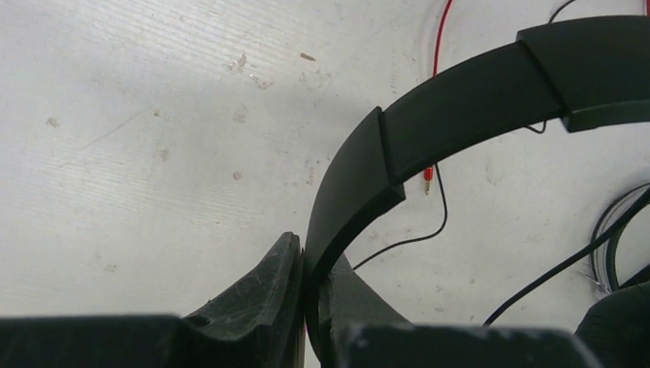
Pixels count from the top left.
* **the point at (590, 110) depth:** 6.5 centimeters
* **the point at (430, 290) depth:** 41.7 centimeters
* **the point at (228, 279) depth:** 36.5 centimeters
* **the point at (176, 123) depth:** 32.4 centimeters
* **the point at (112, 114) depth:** 31.2 centimeters
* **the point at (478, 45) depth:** 36.5 centimeters
